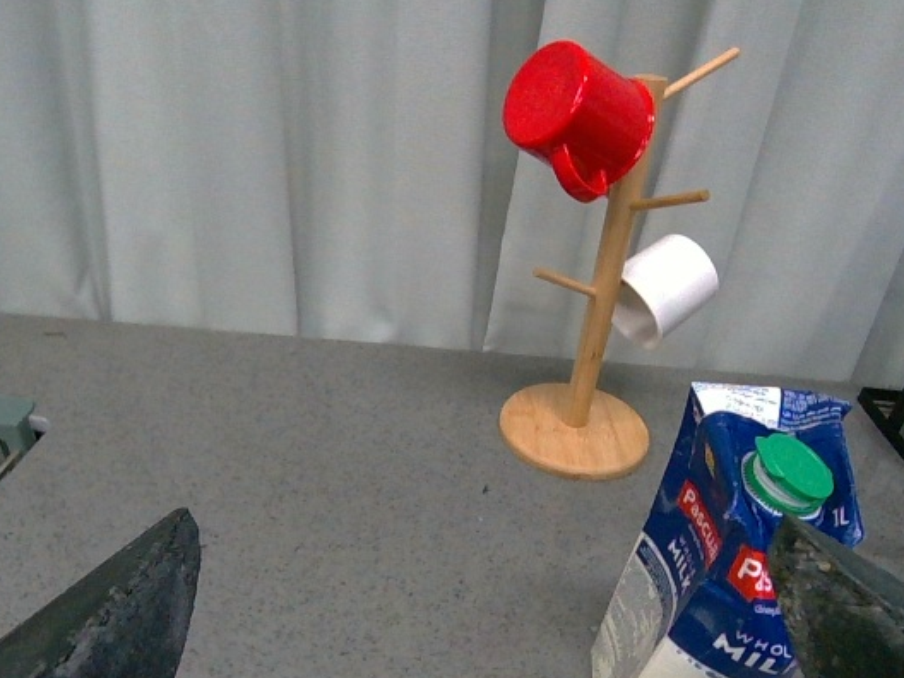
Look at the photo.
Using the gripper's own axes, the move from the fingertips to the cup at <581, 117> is 9cm to the right, 2cm up and 35cm forward.
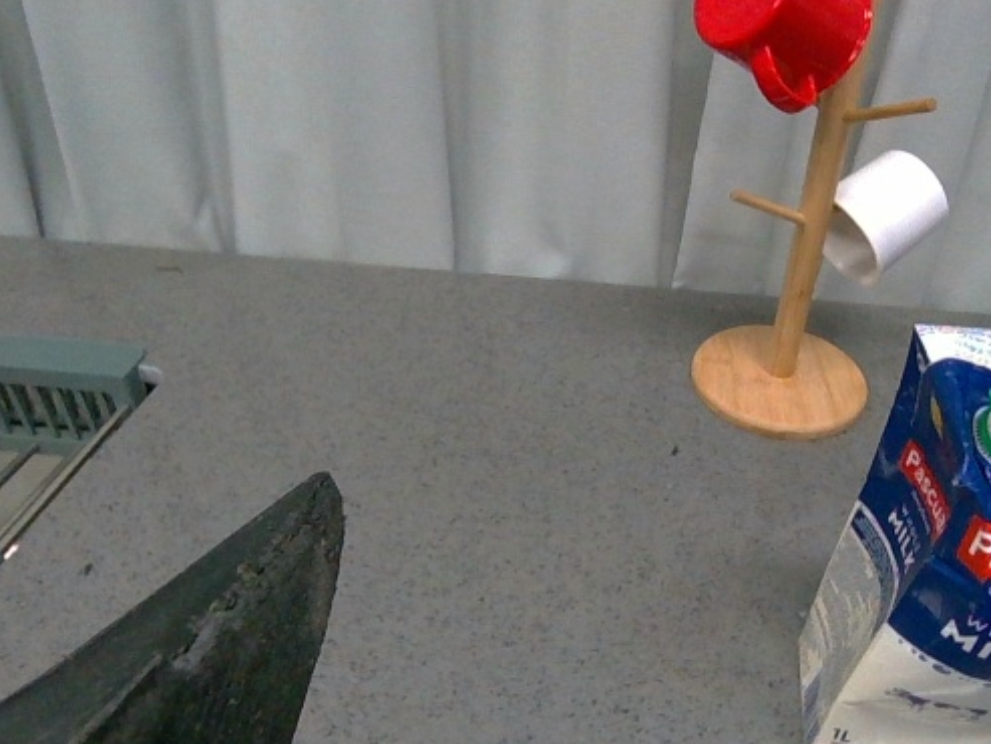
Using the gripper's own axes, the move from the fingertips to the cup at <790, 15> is 9cm to the right, 2cm up and 35cm forward.
